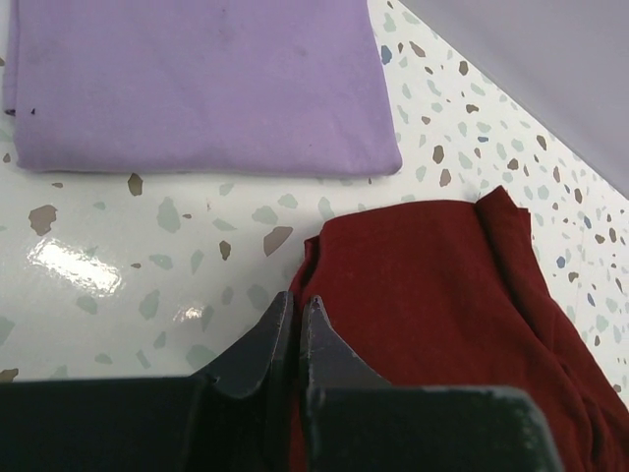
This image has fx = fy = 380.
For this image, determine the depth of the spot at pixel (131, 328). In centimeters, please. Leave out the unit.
20.9

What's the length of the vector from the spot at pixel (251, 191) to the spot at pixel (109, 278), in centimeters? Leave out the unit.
10.1

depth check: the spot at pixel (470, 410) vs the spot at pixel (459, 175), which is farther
spot at pixel (459, 175)

